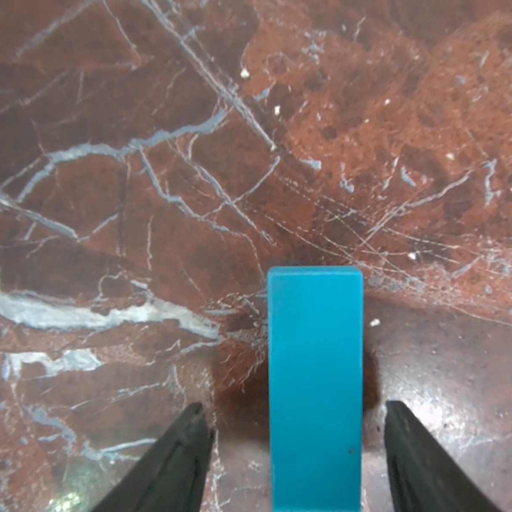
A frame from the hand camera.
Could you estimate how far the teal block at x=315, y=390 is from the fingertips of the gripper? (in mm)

14 millimeters

